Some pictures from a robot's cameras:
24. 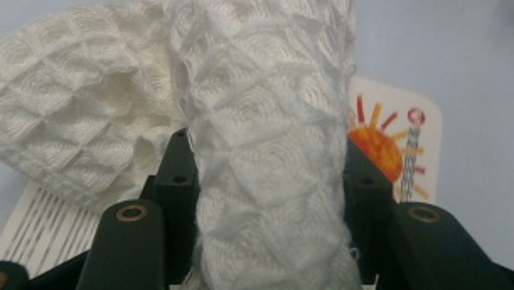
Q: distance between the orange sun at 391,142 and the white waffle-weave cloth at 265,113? 73 mm
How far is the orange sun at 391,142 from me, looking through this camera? 132 mm
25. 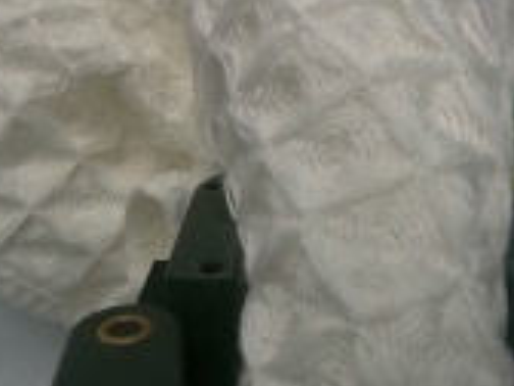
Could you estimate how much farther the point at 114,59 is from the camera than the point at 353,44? 26 mm
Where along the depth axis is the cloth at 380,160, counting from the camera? 73 mm
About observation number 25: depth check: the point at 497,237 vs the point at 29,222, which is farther the point at 29,222
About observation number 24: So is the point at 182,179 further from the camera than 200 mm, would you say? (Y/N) N
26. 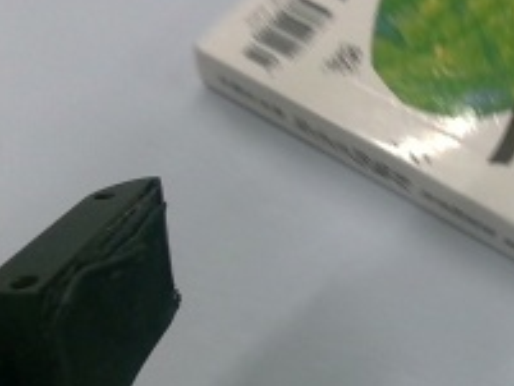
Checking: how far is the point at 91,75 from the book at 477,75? 120 mm
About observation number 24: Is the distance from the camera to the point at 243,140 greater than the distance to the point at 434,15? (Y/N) N
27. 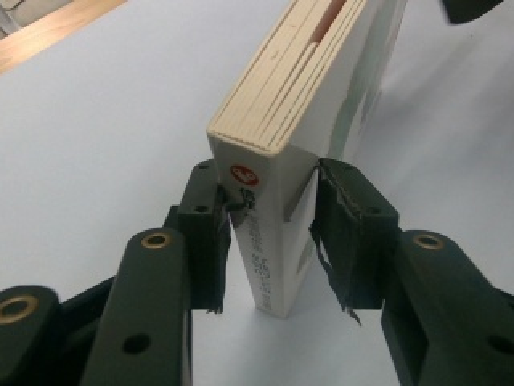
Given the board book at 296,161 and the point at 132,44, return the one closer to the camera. the board book at 296,161
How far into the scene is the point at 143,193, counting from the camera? 219 mm
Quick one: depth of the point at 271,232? 95 mm
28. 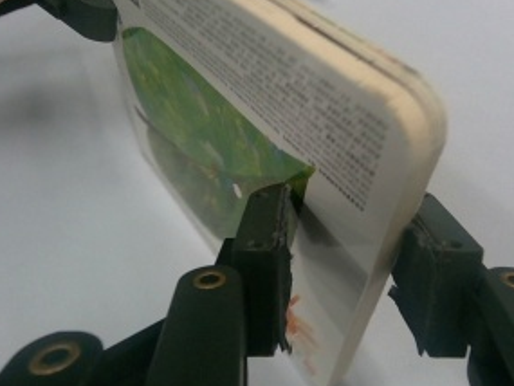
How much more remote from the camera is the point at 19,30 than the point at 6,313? 191 mm
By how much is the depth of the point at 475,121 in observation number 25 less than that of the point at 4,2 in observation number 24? 69 mm
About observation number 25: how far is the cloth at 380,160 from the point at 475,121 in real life 14 mm
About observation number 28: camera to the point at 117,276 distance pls 209 mm
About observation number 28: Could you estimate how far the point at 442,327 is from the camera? 73 mm
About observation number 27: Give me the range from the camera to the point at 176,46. 303 mm
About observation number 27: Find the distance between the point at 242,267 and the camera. 189 mm
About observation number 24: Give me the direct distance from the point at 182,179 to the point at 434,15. 146 mm
